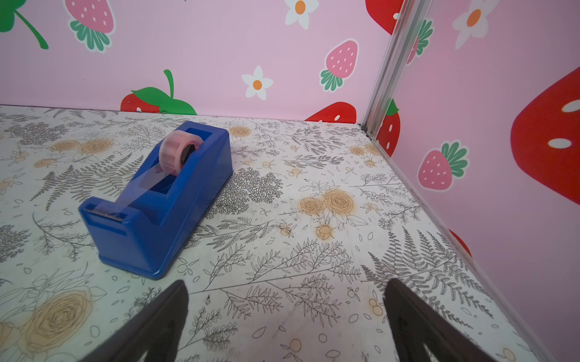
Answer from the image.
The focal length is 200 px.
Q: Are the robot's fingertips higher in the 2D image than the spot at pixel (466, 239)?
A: No.
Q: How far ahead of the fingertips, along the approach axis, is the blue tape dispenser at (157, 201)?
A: 90 mm.
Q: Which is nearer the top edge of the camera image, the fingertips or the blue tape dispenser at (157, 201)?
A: The blue tape dispenser at (157, 201).
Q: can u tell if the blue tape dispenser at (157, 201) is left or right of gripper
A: Left.
